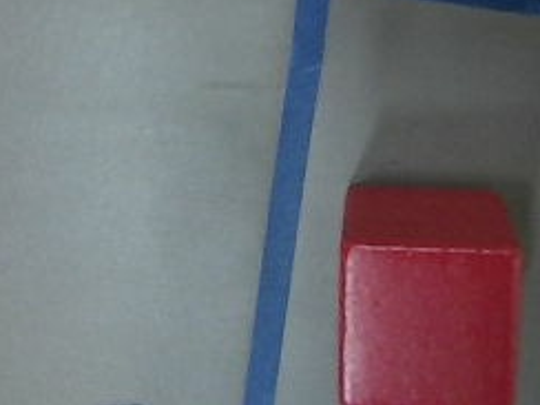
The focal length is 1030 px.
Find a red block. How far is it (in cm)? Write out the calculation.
Pixel: (432, 257)
Edge pixels: (341, 297), (520, 303)
Size in the image = sqrt((520 - 341)^2 + (303 - 297)^2) = 179 px
Physical size ≈ 4.6 cm
Depth = focal length * physical size / size in the image = 1030 * 4.6 / 179 = 26.5 cm
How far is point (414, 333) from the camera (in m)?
0.266
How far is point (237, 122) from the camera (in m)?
0.310
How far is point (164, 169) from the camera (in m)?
0.312
